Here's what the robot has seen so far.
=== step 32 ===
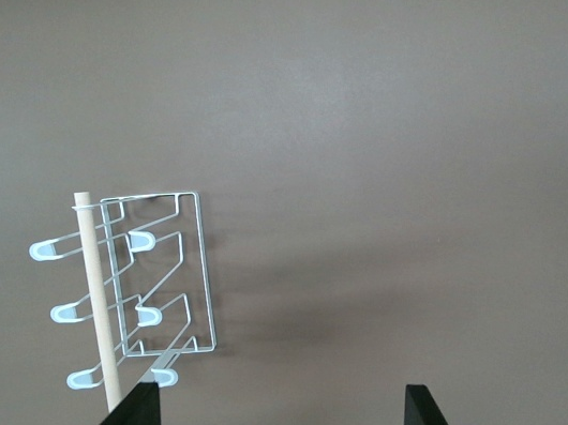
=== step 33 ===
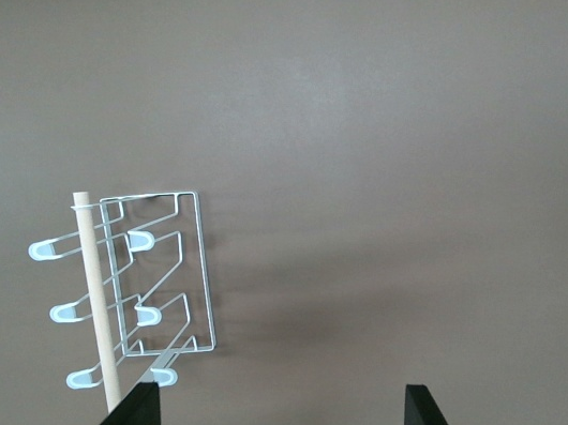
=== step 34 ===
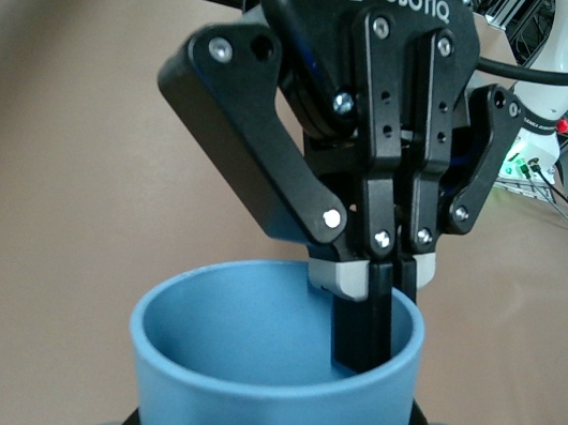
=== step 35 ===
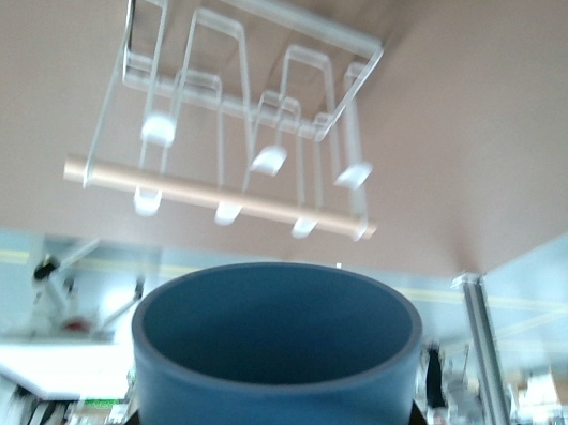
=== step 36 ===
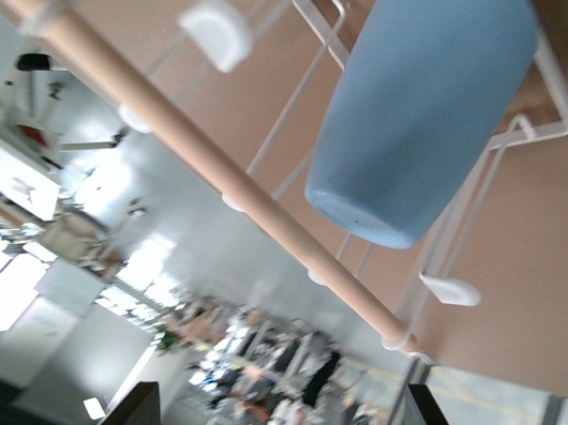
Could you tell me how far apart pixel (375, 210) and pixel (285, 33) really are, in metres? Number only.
0.225
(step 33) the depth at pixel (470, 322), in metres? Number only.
0.563
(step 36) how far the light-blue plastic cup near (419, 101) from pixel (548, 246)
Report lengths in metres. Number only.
0.288
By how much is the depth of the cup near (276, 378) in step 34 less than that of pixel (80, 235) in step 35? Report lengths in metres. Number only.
0.595
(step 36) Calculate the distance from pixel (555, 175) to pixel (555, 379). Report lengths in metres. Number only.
0.479
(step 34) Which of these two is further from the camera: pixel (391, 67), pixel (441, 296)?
pixel (441, 296)
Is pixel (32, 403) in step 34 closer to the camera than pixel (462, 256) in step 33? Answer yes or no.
yes
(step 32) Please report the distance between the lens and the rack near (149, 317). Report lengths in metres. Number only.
0.433
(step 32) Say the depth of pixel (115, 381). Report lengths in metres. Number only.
0.431
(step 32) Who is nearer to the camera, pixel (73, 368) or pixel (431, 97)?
pixel (431, 97)
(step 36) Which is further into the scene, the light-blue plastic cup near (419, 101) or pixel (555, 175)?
pixel (555, 175)
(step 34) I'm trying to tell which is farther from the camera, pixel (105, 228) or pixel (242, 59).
pixel (105, 228)
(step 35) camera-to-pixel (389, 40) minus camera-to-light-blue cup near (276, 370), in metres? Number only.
0.255
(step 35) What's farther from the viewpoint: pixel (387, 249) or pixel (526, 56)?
pixel (387, 249)
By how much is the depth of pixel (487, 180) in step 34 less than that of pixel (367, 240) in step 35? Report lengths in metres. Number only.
0.638
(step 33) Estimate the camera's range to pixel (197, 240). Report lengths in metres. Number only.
0.581
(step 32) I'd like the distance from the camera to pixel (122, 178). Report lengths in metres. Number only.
0.580
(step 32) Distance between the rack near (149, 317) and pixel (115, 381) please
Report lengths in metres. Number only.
0.075
